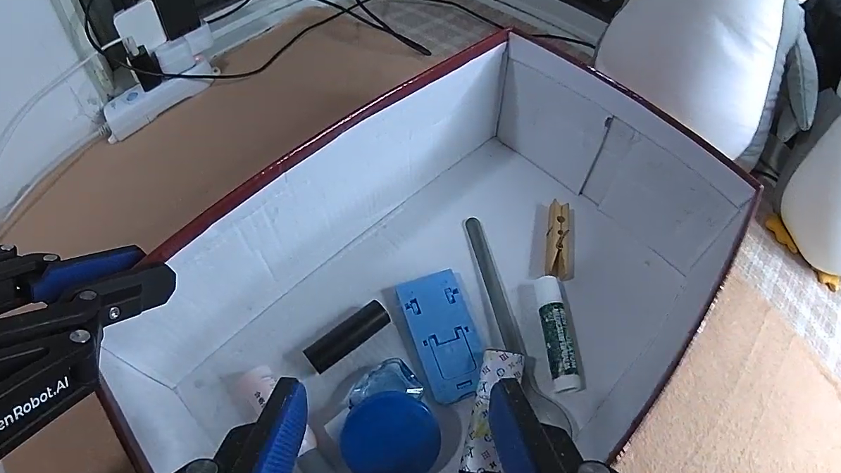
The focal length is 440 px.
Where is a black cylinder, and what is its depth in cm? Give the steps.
Pixel: (345, 333)
Edge pixels: (310, 363), (385, 309)
Apparent size = sqrt((385 - 310)**2 + (363 - 309)**2) = 92 px
Real size ~ 5.3 cm
Distance from the camera = focal length * real size / apparent size = 440 * 5.3 / 92 = 25.3 cm
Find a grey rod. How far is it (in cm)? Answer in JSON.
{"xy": [494, 280], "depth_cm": 26.3}
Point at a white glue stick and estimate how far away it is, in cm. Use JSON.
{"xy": [560, 336], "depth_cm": 23.3}
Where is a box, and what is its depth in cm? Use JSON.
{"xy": [365, 139], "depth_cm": 22.2}
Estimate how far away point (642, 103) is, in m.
0.21
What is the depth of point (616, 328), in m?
0.25
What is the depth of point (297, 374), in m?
0.24
